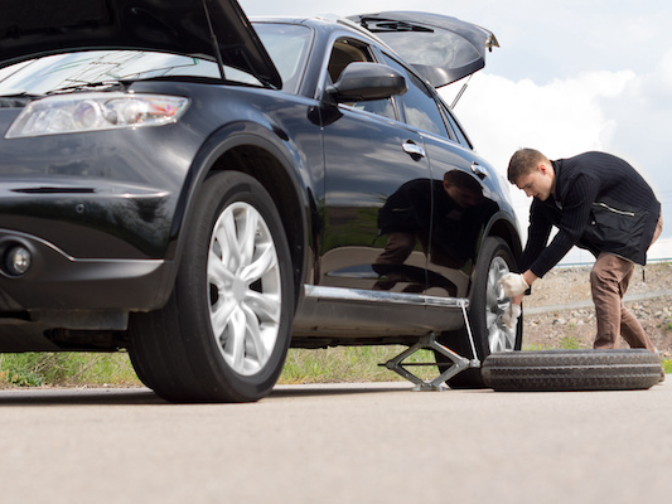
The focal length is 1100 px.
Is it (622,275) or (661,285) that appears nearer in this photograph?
(622,275)

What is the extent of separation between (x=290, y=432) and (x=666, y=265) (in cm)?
4102

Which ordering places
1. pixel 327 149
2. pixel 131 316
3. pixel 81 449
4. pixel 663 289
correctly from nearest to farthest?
1. pixel 81 449
2. pixel 131 316
3. pixel 327 149
4. pixel 663 289

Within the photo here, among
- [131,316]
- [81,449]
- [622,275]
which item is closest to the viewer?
[81,449]

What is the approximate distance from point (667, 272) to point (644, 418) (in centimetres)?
3951

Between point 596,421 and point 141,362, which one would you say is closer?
point 596,421

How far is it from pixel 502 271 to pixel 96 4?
10.9ft

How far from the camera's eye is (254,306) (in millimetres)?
4406

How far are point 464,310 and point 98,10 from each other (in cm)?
277

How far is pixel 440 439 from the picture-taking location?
2.82m

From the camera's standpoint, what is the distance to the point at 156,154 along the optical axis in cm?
390

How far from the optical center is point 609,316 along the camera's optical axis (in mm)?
7165

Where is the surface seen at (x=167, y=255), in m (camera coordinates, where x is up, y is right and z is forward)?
(-0.01, -0.59, 3.85)

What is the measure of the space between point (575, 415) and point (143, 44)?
8.12 feet

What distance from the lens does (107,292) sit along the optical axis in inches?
151

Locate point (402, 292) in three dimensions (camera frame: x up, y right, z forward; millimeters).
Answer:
(-205, 334, 5513)

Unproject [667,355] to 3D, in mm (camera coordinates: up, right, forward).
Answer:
(-2450, 7810, 26058)

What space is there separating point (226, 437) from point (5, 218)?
1377 mm

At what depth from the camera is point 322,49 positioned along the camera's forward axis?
532 cm

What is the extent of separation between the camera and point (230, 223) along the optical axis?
14.0ft

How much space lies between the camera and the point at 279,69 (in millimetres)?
5263

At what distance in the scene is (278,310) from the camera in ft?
14.5
